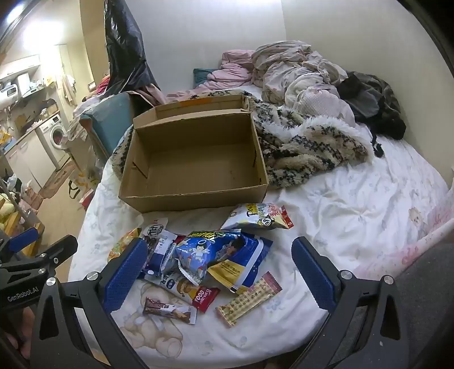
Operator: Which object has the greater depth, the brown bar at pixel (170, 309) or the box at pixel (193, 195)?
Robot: The box
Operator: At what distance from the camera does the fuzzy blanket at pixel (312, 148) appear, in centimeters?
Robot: 38.2cm
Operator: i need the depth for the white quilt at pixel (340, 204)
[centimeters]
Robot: 29.4cm
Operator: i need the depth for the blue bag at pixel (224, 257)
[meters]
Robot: 0.229m
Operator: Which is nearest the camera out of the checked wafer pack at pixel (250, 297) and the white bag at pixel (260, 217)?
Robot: The checked wafer pack
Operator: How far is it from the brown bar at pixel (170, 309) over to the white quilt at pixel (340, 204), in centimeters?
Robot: 36.0cm
